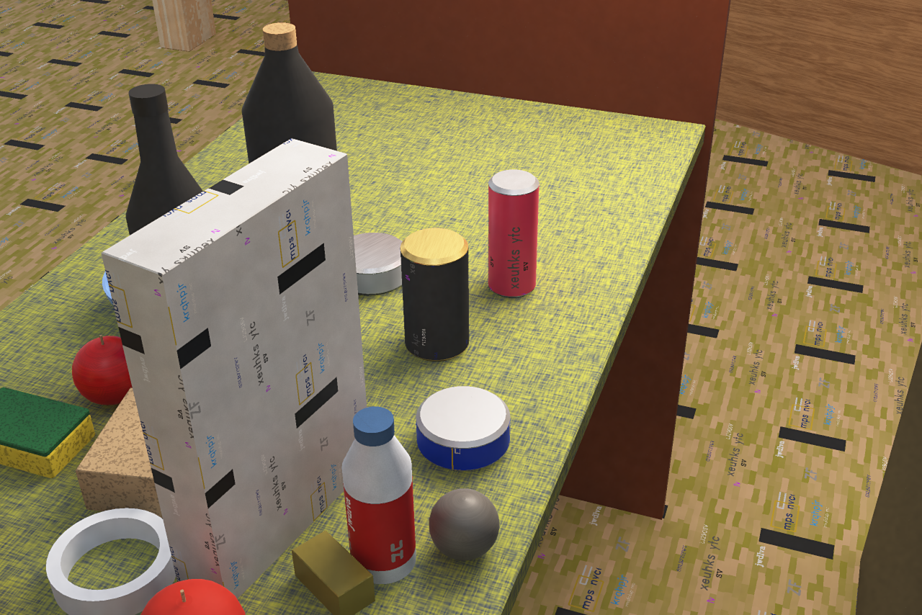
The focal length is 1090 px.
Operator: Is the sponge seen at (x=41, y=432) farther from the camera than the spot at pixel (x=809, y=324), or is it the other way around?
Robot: the spot at pixel (x=809, y=324)
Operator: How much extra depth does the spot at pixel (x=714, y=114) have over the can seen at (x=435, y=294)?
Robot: 1.6 ft
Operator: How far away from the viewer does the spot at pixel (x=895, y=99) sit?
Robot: 10.0 ft
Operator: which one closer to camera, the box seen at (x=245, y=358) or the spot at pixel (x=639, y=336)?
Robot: the box seen at (x=245, y=358)
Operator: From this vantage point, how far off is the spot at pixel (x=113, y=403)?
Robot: 3.4 ft
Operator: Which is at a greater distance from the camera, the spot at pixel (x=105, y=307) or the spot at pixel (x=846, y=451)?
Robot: the spot at pixel (x=846, y=451)
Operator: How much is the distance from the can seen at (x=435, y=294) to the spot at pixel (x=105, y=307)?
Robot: 1.3 ft
